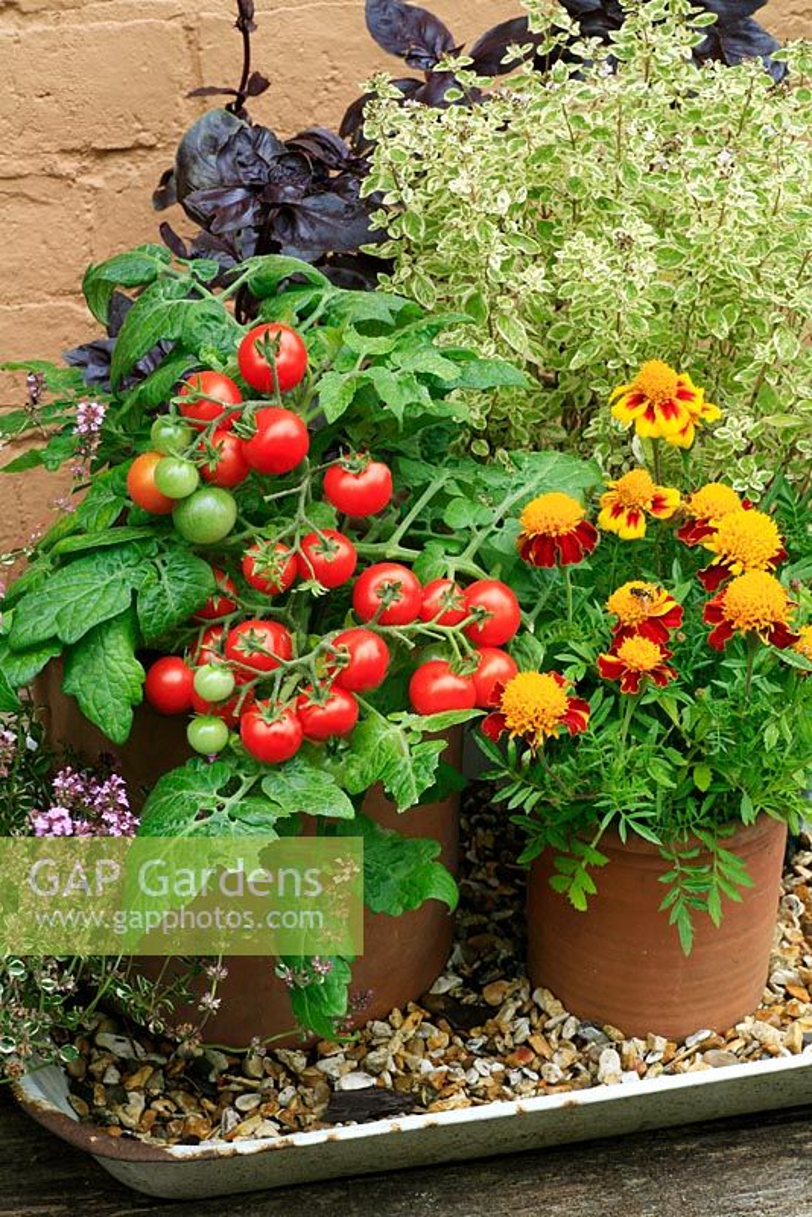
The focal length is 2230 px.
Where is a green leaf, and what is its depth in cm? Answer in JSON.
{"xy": [79, 597], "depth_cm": 96.1}
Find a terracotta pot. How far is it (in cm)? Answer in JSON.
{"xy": [254, 980], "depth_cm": 104.6}
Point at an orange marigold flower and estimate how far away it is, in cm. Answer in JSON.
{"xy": [663, 405], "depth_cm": 101.1}
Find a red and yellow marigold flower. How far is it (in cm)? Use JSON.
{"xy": [537, 709], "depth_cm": 95.4}
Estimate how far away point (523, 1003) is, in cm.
111.7
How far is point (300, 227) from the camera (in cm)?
109.9
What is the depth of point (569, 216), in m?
1.149
